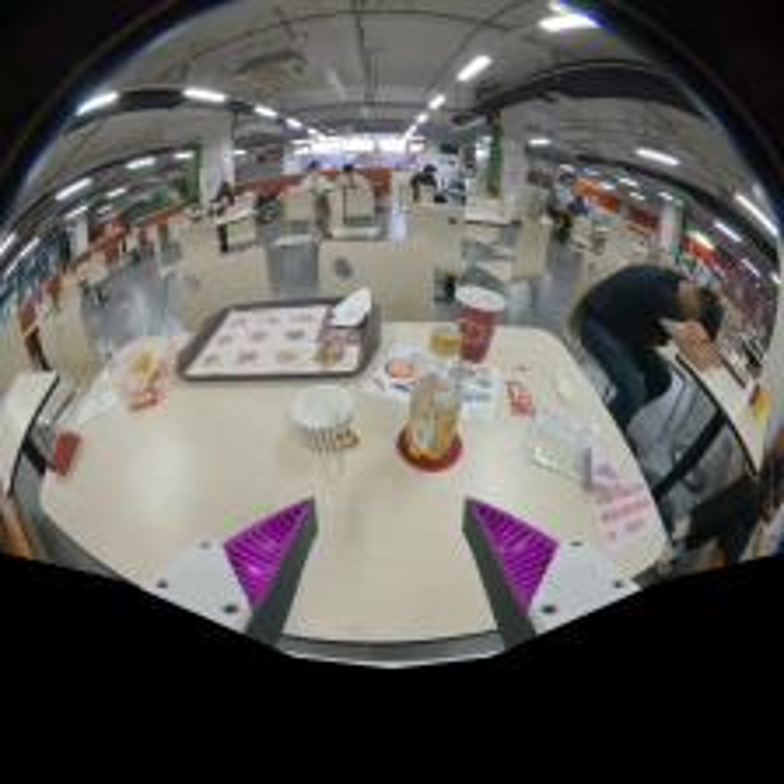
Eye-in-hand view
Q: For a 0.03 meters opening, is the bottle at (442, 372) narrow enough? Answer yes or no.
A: no
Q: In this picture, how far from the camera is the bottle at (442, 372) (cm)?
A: Its depth is about 29.8 centimeters.
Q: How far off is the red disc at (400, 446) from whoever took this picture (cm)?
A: The camera is 41.9 centimeters from the red disc at (400, 446).
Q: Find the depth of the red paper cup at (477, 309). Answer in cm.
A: About 49.5 centimeters.
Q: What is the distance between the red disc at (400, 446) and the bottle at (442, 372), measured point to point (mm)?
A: I'd say 159 millimeters.
